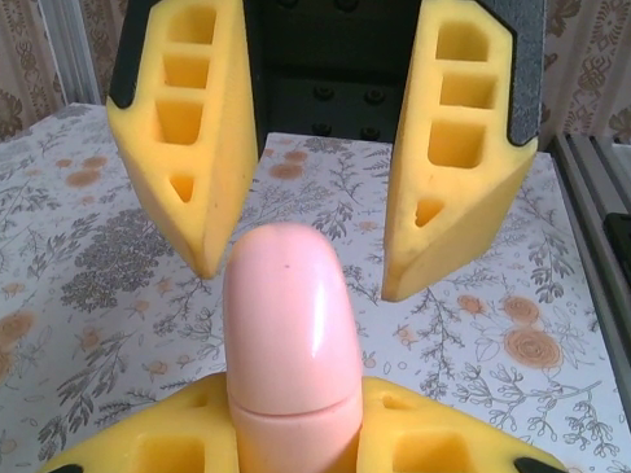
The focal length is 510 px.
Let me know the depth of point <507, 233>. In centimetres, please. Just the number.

49.7

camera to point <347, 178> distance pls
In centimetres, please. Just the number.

58.5

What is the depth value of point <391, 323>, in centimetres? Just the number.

39.6

